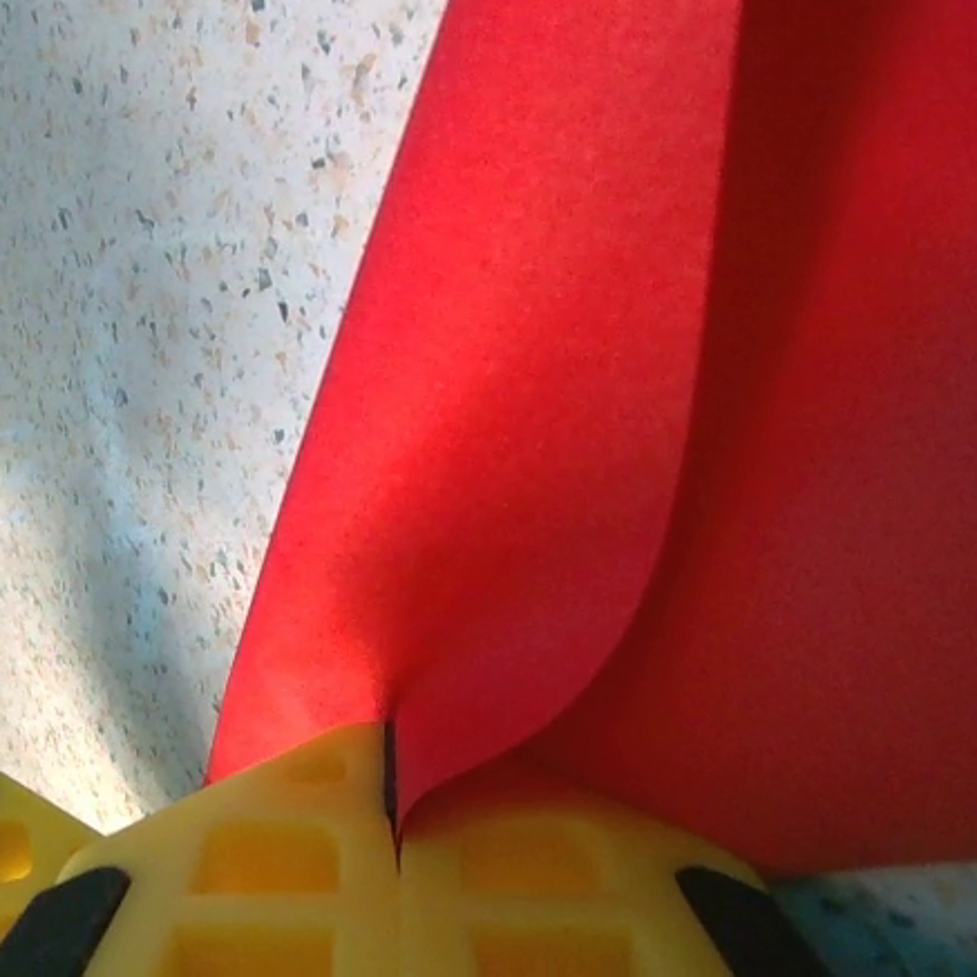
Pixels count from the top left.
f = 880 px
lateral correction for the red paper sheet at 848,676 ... Right
